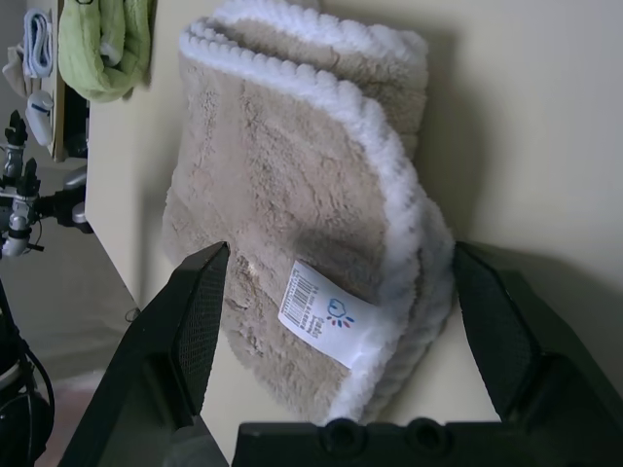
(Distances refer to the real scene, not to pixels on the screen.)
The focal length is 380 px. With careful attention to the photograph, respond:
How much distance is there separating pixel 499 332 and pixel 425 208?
0.132ft

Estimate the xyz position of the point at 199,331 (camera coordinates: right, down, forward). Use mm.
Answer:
(-27, 25, 96)

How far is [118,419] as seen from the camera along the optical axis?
6.4cm

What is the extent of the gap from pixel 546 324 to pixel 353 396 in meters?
0.07

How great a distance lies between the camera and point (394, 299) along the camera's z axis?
12.0 centimetres

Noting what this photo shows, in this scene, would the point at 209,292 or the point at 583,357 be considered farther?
the point at 209,292

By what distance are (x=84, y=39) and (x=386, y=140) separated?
35.5 centimetres

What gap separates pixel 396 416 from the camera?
154 mm

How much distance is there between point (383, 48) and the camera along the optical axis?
12.1 cm

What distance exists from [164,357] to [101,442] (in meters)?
0.02

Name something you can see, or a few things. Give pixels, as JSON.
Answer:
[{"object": "towel", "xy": [292, 186]}]

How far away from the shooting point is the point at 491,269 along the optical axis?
9.7cm

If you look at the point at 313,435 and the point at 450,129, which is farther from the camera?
the point at 450,129

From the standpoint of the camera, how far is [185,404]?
88 mm

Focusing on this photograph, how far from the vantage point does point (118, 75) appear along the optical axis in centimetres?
37.1

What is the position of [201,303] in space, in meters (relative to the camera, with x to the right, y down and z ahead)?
(-0.027, 0.018, 0.099)

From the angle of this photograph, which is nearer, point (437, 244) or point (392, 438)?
point (392, 438)

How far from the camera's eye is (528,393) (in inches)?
3.17
